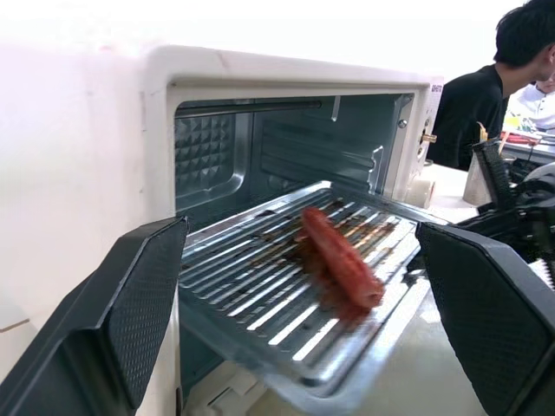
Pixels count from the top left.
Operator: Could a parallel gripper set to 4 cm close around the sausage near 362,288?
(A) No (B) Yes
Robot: (B)
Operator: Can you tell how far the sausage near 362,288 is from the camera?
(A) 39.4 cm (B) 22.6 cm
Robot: (B)
